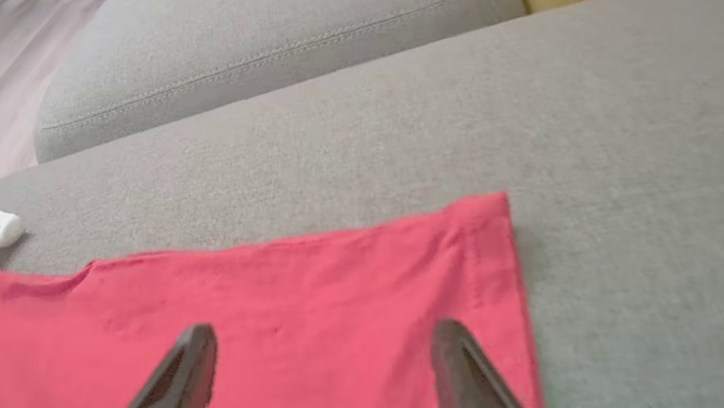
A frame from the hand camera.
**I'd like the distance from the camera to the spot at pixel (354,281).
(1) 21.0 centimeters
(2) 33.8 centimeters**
(1)

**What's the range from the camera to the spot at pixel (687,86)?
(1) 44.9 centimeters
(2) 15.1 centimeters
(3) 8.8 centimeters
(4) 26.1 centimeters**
(4)

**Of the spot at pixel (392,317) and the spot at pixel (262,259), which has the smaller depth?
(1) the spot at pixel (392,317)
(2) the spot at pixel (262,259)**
(1)

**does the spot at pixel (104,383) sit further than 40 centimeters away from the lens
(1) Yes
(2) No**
(2)

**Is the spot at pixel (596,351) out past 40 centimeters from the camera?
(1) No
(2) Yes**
(1)

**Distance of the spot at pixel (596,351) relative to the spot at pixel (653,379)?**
1.7 centimeters

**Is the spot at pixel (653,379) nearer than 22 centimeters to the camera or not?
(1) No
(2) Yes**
(2)

